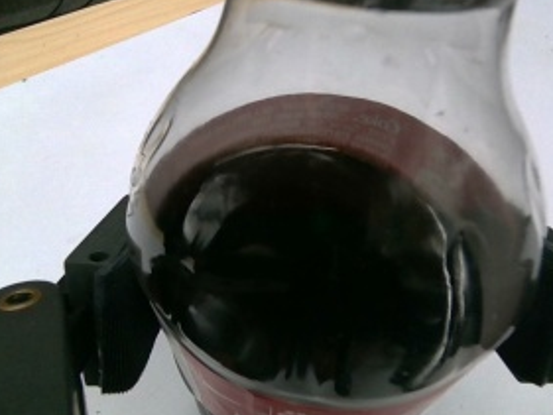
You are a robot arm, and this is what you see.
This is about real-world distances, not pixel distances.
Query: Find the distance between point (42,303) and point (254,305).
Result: 35 millimetres.
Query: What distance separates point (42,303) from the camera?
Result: 69 millimetres.
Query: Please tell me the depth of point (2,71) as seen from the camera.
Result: 282 millimetres.
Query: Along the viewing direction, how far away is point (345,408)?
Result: 64 millimetres.
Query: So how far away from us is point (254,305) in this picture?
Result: 62 millimetres.
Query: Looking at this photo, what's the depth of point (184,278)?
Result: 67 millimetres.
